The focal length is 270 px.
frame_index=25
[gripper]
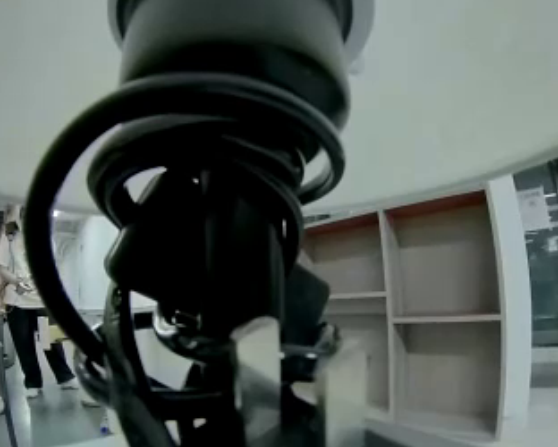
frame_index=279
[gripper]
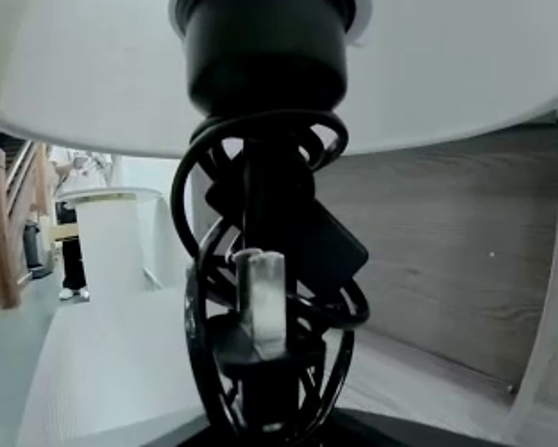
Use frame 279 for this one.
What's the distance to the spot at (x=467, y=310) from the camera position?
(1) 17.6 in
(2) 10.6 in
(2) 10.6 in
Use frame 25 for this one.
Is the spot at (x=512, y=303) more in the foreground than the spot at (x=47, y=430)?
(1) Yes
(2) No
(1) Yes
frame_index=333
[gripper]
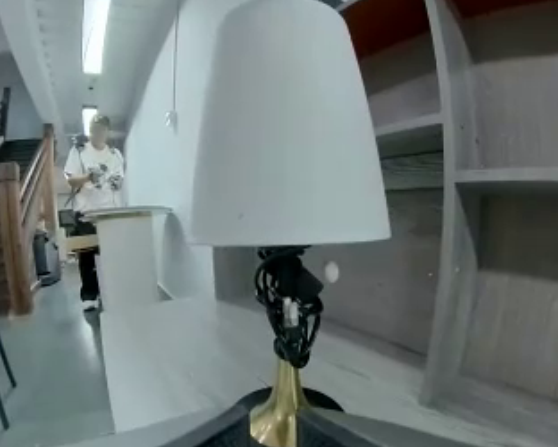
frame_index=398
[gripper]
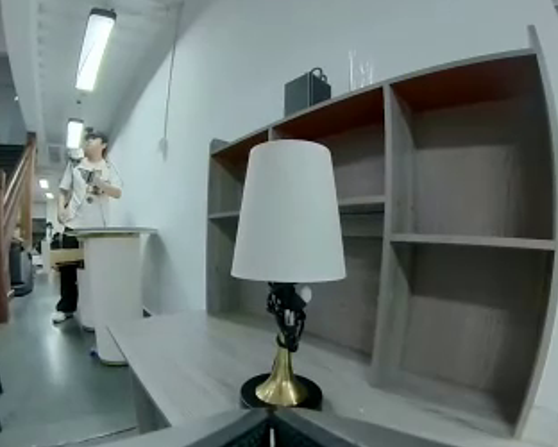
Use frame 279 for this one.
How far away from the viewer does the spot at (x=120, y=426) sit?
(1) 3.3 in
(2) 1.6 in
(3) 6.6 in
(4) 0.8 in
(3) 6.6 in
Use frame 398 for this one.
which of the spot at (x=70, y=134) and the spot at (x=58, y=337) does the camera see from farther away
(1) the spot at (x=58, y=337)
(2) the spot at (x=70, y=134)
(2) the spot at (x=70, y=134)
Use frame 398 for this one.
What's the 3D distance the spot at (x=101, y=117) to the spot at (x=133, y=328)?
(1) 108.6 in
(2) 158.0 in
(2) 158.0 in
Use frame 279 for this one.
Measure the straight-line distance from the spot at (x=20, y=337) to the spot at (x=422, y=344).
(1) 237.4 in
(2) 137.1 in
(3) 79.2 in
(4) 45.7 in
(3) 79.2 in
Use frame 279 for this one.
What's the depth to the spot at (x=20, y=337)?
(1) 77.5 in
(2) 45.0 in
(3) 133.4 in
(2) 45.0 in
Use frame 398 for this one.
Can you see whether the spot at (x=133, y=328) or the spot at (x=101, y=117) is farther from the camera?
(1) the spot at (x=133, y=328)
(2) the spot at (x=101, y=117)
(2) the spot at (x=101, y=117)
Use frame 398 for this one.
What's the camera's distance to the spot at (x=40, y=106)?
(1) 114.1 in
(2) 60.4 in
(1) 114.1 in
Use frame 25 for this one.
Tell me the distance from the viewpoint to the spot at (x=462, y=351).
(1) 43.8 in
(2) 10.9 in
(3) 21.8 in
(3) 21.8 in
